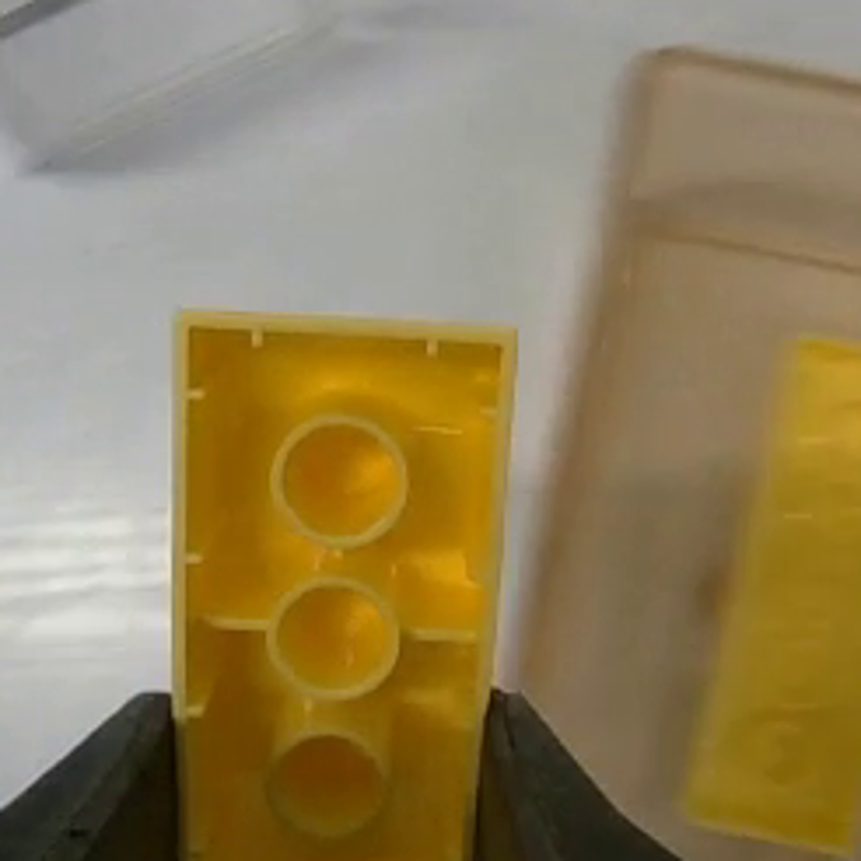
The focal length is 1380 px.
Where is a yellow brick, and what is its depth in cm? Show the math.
Location: (337, 519)
Endpoints: (178, 615), (493, 628)
Apparent size = √((493 - 178)² + (628 - 615)²) = 315 px
Real size ≈ 3.1 cm
Depth = focal length · real size / apparent size = 1380 · 3.1 / 315 = 13.6 cm
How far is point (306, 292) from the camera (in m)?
0.28
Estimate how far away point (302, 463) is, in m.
0.13
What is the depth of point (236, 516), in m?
0.14
